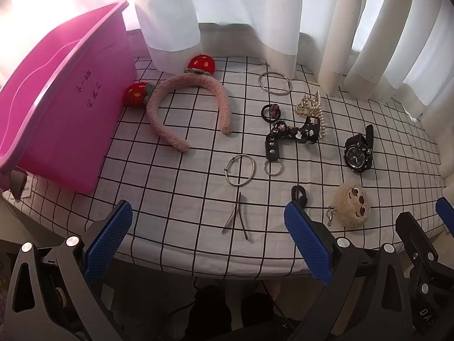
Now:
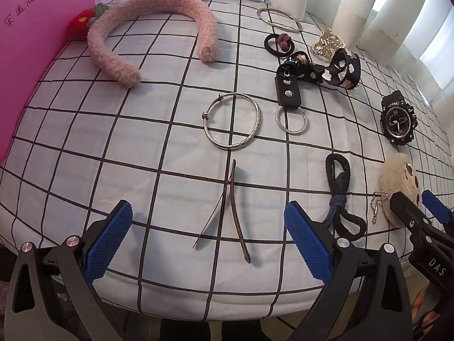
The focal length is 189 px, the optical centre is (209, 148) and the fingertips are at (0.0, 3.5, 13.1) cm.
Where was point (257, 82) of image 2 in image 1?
[255, 145]
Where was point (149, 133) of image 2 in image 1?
[197, 179]
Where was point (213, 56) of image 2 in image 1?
[229, 130]
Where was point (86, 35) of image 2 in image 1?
[145, 110]
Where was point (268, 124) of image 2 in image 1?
[259, 171]
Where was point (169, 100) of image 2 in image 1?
[205, 160]
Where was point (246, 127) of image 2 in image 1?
[247, 174]
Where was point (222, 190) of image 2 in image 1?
[234, 206]
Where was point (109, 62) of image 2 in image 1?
[169, 138]
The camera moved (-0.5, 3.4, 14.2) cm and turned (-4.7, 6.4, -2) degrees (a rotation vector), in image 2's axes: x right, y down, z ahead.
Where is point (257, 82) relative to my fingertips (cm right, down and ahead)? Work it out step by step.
Same point in image 1: (255, 145)
Lens distortion: too large to triangulate
Depth ≈ 16.6 cm
Right of the camera ≈ 4.6 cm
Down from the camera ≈ -6.2 cm
From the fingertips = (right, down, depth) - fingertips = (4.6, -6.2, 16.6) - (0.0, 3.5, 13.1) = (4.6, -9.7, 3.5) cm
Would closing now pinch that exact spot? no
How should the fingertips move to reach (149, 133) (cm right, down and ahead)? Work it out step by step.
Same point in image 1: (197, 179)
Lens distortion: small
With the camera's turn undone = (197, 179) rotated by (4.7, -6.4, 2) degrees = (175, 163)
Parallax in y = 163 - 133 = 30 px
Pixels from centre = 163 - 148 = 15 px
Depth = (focal length * move down - pixels from centre * move ahead) / parallax = (189 * 3.4 - 15 * 14.2) / 30 = (642.6 - 213) / 30 = 429.6 / 30 = 14.3 cm
Right of the camera ≈ -4.7 cm
Down from the camera ≈ -1.2 cm
From the fingertips = (right, down, depth) - fingertips = (-4.7, -1.2, 14.3) - (0.0, 3.5, 13.1) = (-4.7, -4.7, 1.2) cm
Would closing now pinch that exact spot? no
